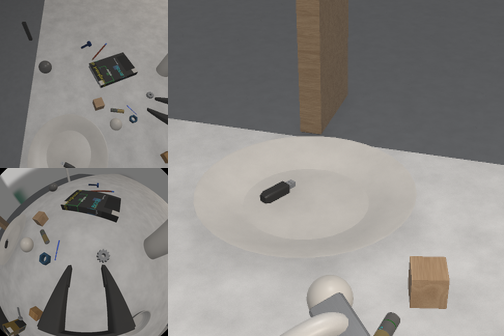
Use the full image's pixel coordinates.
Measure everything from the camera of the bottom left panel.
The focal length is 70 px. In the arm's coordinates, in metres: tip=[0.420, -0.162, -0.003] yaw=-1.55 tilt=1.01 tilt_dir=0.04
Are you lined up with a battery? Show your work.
Battery: at (44, 236)
Spot straight below the gripper: (86, 267)
Offset right in the picture ≈ -0.107 m
Offset up in the picture ≈ 0.073 m
Picture right, in the arm's axes = (cos(yaw), sin(yaw)) = (cos(-1.55), sin(-1.55)) = (0.021, -1.000)
Picture up, in the arm's axes = (-sin(yaw), cos(yaw)) = (1.000, 0.021)
Move = offset right × picture right + offset up × picture up = -0.107 × (0.021, -1.000) + 0.073 × (1.000, 0.021) = (0.071, 0.109) m
New position = tip + move = (0.420, -0.162) + (0.071, 0.109) = (0.491, -0.053) m
Length of the move = √(0.071² + 0.109²) = 0.130 m
Lined up (within 0.02 m)? 0.130 ≥ 0.02, so no
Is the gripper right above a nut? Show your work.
Nut: at (42, 258)
Spot straight below the gripper: (86, 267)
Offset right in the picture ≈ -0.107 m
Offset up in the picture ≈ 0.018 m
Picture right, in the arm's axes = (cos(yaw), sin(yaw)) = (cos(-1.55), sin(-1.55)) = (0.021, -1.000)
Picture up, in the arm's axes = (-sin(yaw), cos(yaw)) = (1.000, 0.021)
Move = offset right × picture right + offset up × picture up = -0.107 × (0.021, -1.000) + 0.018 × (1.000, 0.021) = (0.016, 0.107) m
New position = tip + move = (0.420, -0.162) + (0.016, 0.107) = (0.436, -0.055) m
Length of the move = √(0.016² + 0.107²) = 0.108 m
Lined up (within 0.02 m)? 0.108 ≥ 0.02, so no
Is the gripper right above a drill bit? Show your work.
Drill bit: at (57, 249)
Spot straight below the gripper: (86, 267)
Offset right in the picture ≈ -0.070 m
Offset up in the picture ≈ 0.040 m
Picture right, in the arm's axes = (cos(yaw), sin(yaw)) = (cos(-1.55), sin(-1.55)) = (0.021, -1.000)
Picture up, in the arm's axes = (-sin(yaw), cos(yaw)) = (1.000, 0.021)
Move = offset right × picture right + offset up × picture up = -0.070 × (0.021, -1.000) + 0.040 × (1.000, 0.021) = (0.039, 0.071) m
New position = tip + move = (0.420, -0.162) + (0.039, 0.071) = (0.459, -0.091) m
Length of the move = √(0.039² + 0.071²) = 0.081 m
Lined up (within 0.02 m)? 0.081 ≥ 0.02, so no
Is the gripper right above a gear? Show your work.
Gear: at (104, 254)
Spot straight below the gripper: (86, 267)
Offset right in the picture ≈ 0.039 m
Offset up in the picture ≈ 0.025 m
Picture right, in the arm's axes = (cos(yaw), sin(yaw)) = (cos(-1.55), sin(-1.55)) = (0.021, -1.000)
Picture up, in the arm's axes = (-sin(yaw), cos(yaw)) = (1.000, 0.021)
Move = offset right × picture right + offset up × picture up = 0.039 × (0.021, -1.000) + 0.025 × (1.000, 0.021) = (0.026, -0.038) m
New position = tip + move = (0.420, -0.162) + (0.026, -0.038) = (0.446, -0.200) m
Length of the move = √(0.026² + (-0.038)²) = 0.046 m
Lined up (within 0.02 m)? 0.046 ≥ 0.02, so no
